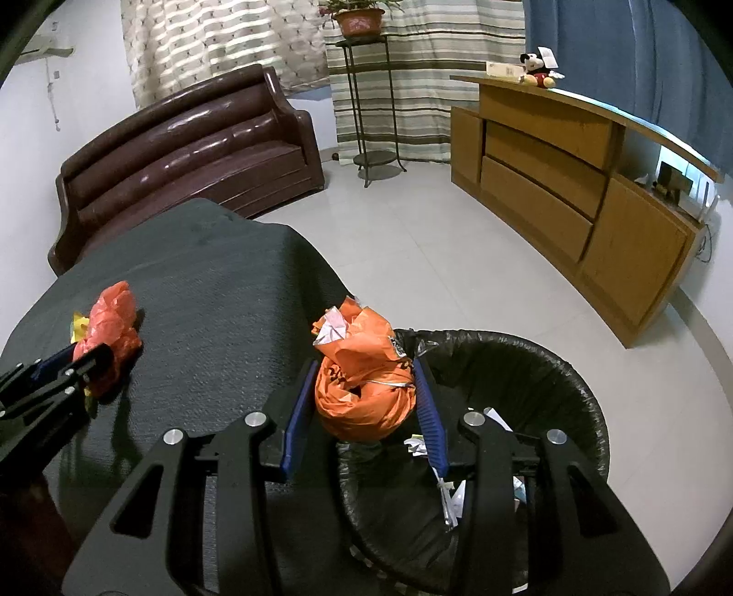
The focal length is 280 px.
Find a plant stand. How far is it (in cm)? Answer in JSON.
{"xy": [365, 160], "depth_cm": 156.5}
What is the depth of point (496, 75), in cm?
85.0
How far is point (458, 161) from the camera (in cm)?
134.7
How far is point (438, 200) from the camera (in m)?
1.406
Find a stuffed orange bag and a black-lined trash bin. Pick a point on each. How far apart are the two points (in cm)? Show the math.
Stuffed orange bag: at (365, 383), depth ≈ 10.2 cm
Black-lined trash bin: at (390, 499), depth ≈ 19.0 cm
Difference in the image plane ≈ 13.7 cm
Depth difference = 19.0 - 10.2 = 8.8 cm
Straight-line distance = √(difference in the image plane² + depth difference²) = √(13.7² + 8.8²) = 16.3 cm
